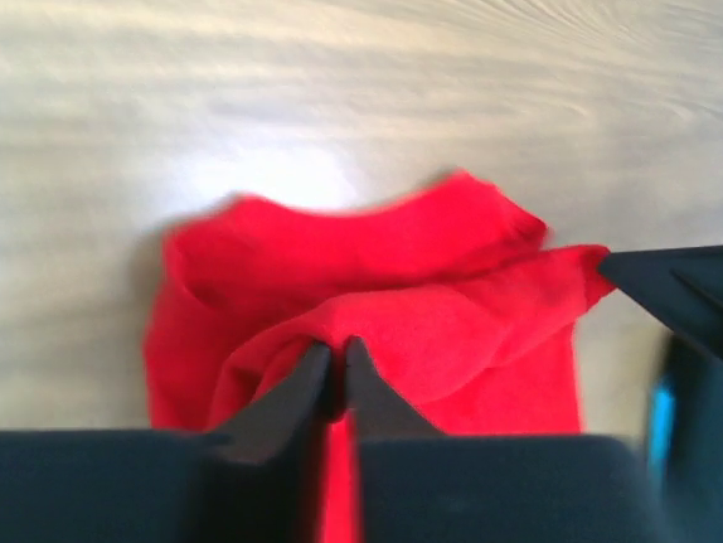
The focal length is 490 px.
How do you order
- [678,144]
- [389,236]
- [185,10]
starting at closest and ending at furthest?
[185,10] → [389,236] → [678,144]

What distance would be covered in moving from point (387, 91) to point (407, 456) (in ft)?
0.78

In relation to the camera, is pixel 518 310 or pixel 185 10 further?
pixel 518 310

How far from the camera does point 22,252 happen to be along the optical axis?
16.9 centimetres

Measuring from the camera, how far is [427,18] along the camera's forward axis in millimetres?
257

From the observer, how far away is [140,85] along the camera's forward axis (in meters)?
0.18

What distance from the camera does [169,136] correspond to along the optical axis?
0.19 metres

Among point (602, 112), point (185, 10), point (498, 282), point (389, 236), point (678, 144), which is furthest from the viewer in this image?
point (678, 144)

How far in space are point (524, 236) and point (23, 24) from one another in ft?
0.86

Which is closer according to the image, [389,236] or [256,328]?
[256,328]

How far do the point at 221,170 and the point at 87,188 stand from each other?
51 millimetres

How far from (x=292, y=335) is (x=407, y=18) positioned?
0.605ft

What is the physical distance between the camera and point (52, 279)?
0.573 ft

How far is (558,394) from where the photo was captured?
0.33 metres

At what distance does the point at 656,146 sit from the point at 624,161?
53 millimetres

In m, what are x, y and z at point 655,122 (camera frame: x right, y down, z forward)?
(0.240, -0.121, 0.402)

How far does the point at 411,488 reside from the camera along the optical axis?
0.03 meters

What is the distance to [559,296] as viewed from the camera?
0.914 ft

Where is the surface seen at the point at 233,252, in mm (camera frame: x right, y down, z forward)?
(-52, -8, 201)

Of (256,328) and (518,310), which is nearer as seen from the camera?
(256,328)

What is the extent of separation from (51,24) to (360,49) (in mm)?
128

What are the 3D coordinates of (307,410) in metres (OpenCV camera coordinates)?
(-0.010, 0.025, 0.088)

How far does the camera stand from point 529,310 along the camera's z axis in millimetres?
268
